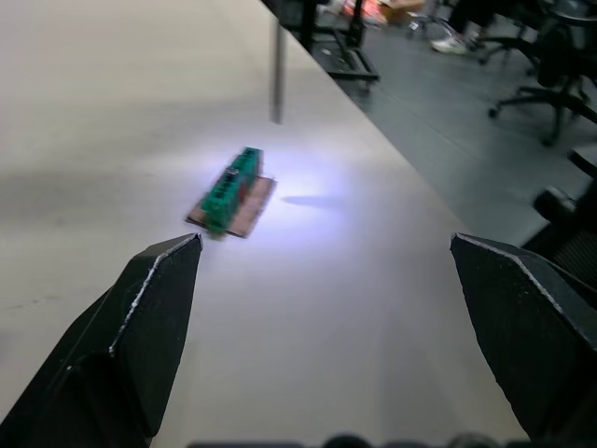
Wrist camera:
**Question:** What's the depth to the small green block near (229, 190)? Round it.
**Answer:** 15 centimetres

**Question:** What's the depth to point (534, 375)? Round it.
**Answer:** 7 centimetres

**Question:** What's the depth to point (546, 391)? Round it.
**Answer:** 6 centimetres

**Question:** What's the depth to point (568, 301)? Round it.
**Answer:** 6 centimetres

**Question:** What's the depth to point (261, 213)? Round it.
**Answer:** 17 centimetres

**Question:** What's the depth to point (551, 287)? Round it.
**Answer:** 7 centimetres

